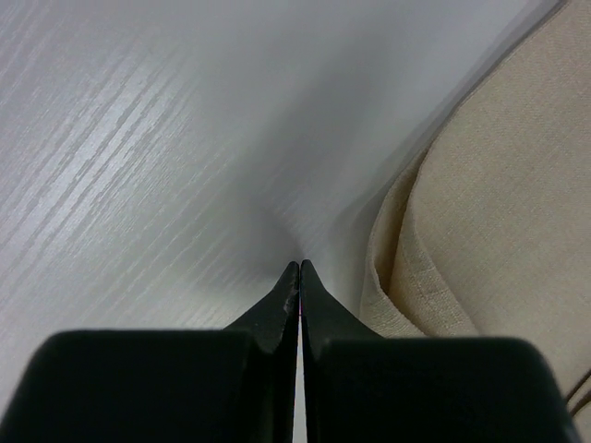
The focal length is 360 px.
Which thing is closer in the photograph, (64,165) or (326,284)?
(64,165)

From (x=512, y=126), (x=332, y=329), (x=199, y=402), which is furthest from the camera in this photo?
(x=512, y=126)

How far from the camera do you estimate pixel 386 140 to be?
0.472ft

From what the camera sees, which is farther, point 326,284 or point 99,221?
point 326,284

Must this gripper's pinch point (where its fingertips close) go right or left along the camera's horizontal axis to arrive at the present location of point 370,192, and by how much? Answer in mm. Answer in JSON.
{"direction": "right", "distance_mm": 30}

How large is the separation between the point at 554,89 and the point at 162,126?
0.160m

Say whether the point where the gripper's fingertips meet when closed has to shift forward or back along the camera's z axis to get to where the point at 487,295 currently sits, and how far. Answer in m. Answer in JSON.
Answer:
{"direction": "forward", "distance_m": 0.027}

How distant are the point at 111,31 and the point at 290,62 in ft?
0.193

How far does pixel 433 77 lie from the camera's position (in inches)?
5.51

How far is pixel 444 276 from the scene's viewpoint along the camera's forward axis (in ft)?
0.552

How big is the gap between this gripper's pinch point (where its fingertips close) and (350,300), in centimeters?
3.2

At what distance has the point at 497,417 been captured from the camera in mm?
30

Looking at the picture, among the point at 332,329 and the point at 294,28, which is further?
the point at 294,28

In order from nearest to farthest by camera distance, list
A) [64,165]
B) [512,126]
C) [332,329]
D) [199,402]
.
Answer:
[199,402] < [332,329] < [64,165] < [512,126]

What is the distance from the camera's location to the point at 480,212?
16.2 cm

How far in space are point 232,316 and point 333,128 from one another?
87 millimetres

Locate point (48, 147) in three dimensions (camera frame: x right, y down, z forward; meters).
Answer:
(-0.085, -0.026, 0.121)

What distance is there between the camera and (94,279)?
13.7cm

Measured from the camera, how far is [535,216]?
169 millimetres

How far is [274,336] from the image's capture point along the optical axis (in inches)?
3.09

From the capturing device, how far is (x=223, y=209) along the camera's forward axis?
139 mm

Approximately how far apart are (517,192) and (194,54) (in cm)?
14.7

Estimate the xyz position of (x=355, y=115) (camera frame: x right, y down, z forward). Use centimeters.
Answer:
(2.1, -4.1, 13.8)

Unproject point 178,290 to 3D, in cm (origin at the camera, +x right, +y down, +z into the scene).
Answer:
(-4.9, 2.7, 14.5)

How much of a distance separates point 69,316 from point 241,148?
0.307 ft

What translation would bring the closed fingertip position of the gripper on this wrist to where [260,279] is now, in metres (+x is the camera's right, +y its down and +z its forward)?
(-0.015, 0.005, 0.002)

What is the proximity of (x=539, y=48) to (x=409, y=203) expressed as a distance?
0.270 feet
